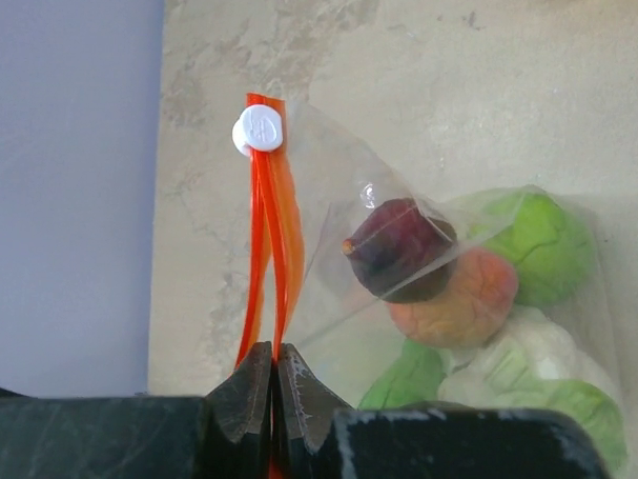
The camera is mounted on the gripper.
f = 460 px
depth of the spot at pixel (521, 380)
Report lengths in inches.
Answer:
Roughly 9.7 in from the viewpoint.
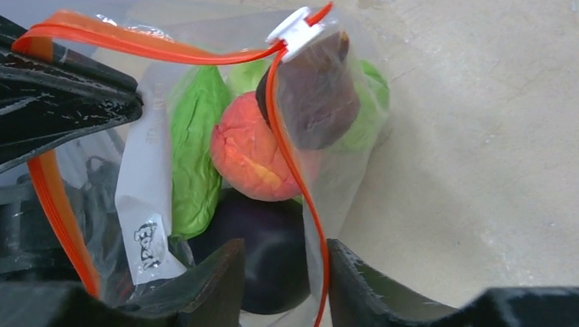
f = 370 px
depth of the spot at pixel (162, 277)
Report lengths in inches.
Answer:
Roughly 7.3 in from the viewpoint.
